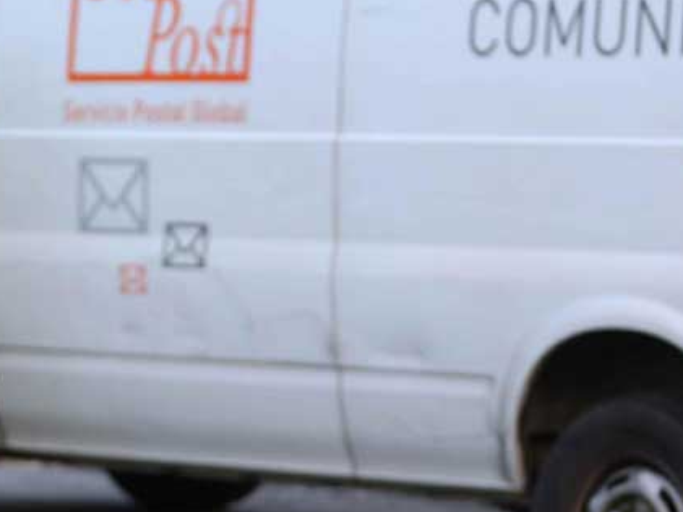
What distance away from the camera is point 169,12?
15201 millimetres

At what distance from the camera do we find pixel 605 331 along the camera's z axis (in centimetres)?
1386

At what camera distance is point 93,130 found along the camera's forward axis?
610 inches

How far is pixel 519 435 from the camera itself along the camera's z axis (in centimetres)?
1413

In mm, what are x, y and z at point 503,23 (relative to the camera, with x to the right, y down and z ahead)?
(380, -545, 13994)

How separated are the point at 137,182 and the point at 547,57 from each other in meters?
1.79

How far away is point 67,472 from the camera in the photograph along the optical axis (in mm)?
20973

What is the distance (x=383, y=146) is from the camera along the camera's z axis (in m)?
14.4

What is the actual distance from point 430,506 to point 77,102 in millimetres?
4372

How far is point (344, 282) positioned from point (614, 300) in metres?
1.17

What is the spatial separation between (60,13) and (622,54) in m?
2.51

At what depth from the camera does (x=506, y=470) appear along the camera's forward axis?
46.7 feet

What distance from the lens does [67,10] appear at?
1566cm

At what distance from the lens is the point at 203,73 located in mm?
15040

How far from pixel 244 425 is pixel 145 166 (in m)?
0.74

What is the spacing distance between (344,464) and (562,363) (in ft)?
2.82

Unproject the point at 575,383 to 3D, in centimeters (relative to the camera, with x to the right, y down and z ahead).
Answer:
(56, 30, 1429)

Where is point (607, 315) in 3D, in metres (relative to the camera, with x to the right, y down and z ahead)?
(0.60, 0.13, 13.58)
